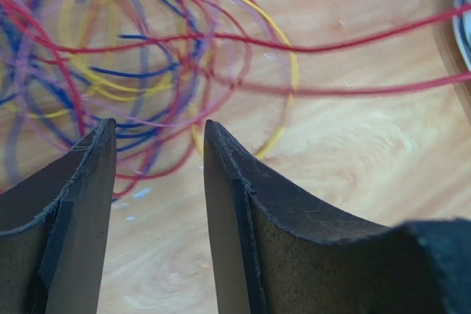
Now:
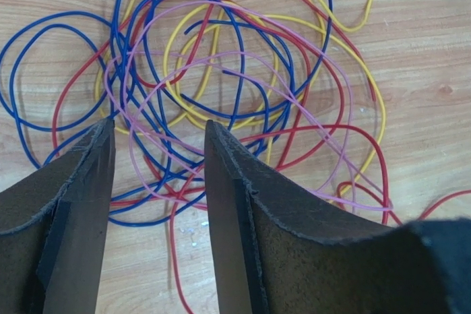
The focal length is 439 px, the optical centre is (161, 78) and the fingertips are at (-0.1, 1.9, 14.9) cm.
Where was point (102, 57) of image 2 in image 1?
out of view
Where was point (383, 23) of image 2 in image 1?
out of view
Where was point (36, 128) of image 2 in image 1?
out of view
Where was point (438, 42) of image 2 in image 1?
out of view
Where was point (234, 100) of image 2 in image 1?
[143, 66]
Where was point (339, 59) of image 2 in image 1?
[238, 11]
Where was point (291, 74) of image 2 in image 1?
[195, 31]
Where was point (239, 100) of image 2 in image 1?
[148, 64]
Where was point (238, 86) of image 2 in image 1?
[144, 51]
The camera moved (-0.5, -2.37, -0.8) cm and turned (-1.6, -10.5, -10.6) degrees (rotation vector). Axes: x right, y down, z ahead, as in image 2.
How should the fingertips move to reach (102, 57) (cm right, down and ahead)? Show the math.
Same point in image 1: out of view, so can't triangulate
Estimated depth ~ 23.6 cm
Right of the camera = (x - centre x) * depth / focal length = (102 - 161) * 23.6 / 439 = -3.2 cm
Down from the camera = (y - centre y) * depth / focal length = (57 - 78) * 23.6 / 439 = -1.1 cm
Offset = (right, down, depth) - fingertips = (-3.2, -1.1, 23.6) - (-0.1, 1.9, 14.9) = (-3.1, -3.0, 8.7) cm
Between the fingers? no
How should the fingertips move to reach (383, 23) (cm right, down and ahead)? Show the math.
Same point in image 1: out of view, so can't triangulate
Estimated depth ~ 27.6 cm
Right of the camera = (x - centre x) * depth / focal length = (383 - 161) * 27.6 / 439 = 14.0 cm
Down from the camera = (y - centre y) * depth / focal length = (23 - 78) * 27.6 / 439 = -3.5 cm
Offset = (right, down, depth) - fingertips = (14.0, -3.5, 27.6) - (-0.1, 1.9, 14.9) = (14.1, -5.4, 12.7) cm
Between the fingers? no
